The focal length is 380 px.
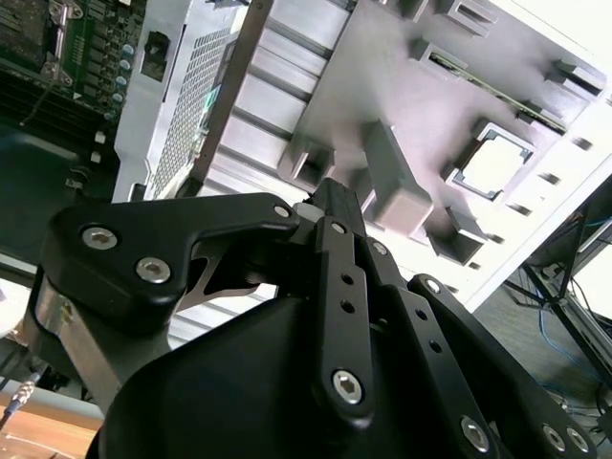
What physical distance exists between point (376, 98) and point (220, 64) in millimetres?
135

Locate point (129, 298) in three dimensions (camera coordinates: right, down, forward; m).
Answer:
(-0.031, 0.013, 0.067)

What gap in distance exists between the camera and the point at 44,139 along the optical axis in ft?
1.120

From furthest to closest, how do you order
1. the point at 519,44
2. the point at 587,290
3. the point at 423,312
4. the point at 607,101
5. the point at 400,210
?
the point at 587,290, the point at 607,101, the point at 519,44, the point at 400,210, the point at 423,312

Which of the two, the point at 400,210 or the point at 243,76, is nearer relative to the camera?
the point at 400,210

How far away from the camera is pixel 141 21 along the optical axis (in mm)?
290

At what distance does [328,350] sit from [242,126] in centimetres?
31.1

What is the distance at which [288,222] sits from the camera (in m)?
0.110

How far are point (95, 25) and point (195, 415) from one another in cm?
33.1

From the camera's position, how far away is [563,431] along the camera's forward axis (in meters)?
0.079

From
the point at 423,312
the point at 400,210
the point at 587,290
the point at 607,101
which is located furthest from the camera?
the point at 587,290

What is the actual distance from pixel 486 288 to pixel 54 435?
2.890 feet

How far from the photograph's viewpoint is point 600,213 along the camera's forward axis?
1266 millimetres

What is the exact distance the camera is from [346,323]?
3.06 inches

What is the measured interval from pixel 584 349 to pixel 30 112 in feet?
3.979

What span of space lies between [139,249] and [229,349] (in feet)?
0.090

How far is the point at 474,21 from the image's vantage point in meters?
0.278

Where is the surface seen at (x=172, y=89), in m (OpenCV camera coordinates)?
(-0.062, -0.065, 0.178)

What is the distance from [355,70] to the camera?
31.8 cm

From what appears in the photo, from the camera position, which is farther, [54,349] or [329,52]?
[329,52]

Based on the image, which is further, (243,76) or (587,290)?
(587,290)

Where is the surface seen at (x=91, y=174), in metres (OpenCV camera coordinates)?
(-0.189, -0.047, 0.335)

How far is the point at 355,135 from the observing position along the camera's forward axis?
13.67 inches
